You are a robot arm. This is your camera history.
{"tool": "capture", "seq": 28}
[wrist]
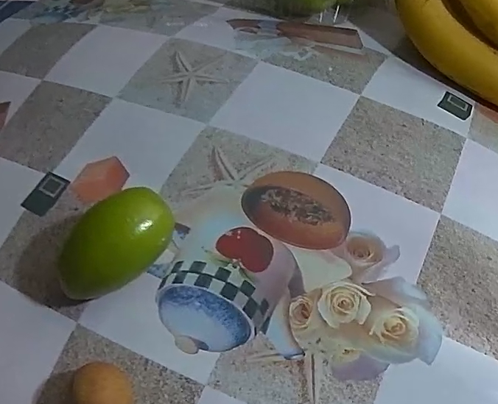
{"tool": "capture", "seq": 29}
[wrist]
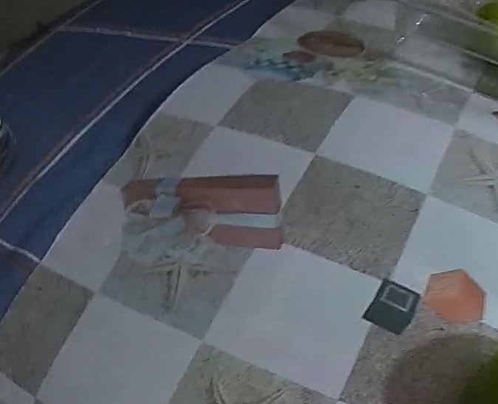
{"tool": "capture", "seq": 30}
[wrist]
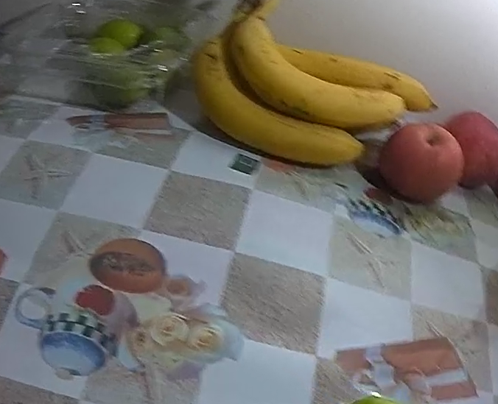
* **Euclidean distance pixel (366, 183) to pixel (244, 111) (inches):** 5
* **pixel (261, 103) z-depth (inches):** 15
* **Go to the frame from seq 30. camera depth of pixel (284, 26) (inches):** 18
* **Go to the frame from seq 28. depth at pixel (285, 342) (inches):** 7
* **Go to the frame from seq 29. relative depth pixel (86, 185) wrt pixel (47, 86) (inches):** -4
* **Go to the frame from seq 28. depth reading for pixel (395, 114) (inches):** 10
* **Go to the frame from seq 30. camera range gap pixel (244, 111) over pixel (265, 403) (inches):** 6
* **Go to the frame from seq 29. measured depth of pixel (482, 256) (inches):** 8
